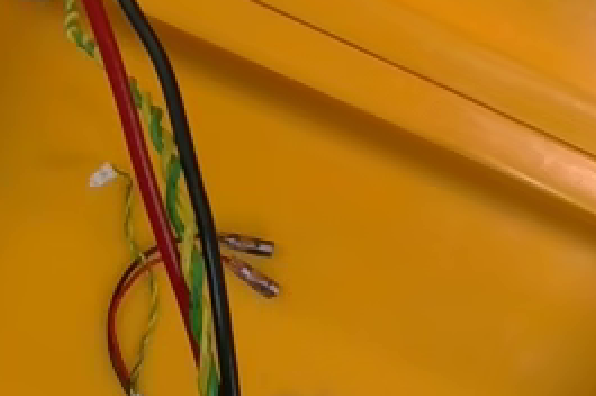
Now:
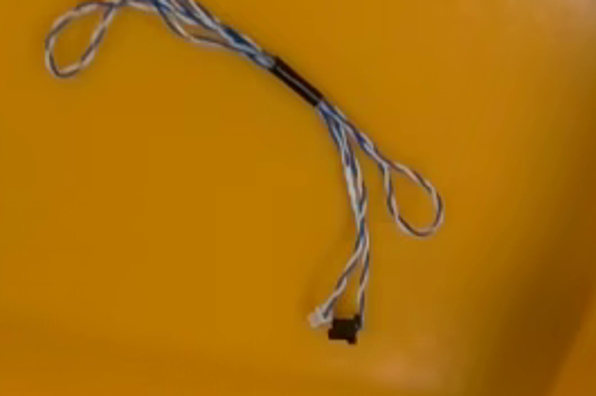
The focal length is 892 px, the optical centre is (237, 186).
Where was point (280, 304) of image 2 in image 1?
out of view
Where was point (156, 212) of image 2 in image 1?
out of view
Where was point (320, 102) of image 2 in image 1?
out of view
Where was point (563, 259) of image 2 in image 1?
out of view
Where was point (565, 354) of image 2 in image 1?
out of view
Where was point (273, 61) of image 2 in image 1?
out of view
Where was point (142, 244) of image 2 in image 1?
out of view
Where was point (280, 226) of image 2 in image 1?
out of view
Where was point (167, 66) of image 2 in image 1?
out of view
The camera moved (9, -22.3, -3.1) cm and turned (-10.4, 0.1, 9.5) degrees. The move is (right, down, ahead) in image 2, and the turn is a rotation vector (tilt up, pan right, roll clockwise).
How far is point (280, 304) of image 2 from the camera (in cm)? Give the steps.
Match in image 1: out of view, so can't triangulate
Depth by eye ≈ 30.4 cm
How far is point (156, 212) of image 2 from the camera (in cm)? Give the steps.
Match in image 1: out of view, so can't triangulate
Depth by eye ≈ 28.8 cm
